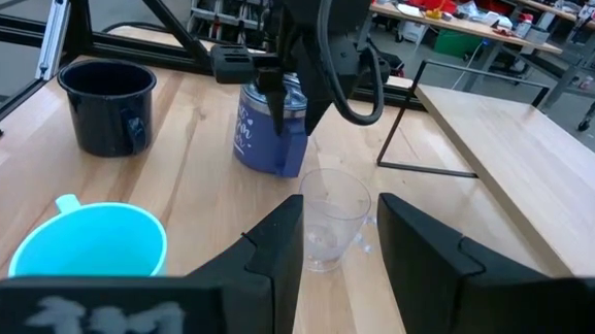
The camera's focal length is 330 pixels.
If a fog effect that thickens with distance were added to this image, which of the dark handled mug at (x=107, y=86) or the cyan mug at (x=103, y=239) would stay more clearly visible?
The cyan mug
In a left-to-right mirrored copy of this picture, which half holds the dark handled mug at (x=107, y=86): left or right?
Right
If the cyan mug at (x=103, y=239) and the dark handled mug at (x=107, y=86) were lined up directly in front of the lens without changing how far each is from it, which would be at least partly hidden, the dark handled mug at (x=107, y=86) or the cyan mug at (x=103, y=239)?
The dark handled mug
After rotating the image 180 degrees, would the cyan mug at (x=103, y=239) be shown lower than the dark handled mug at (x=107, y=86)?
No
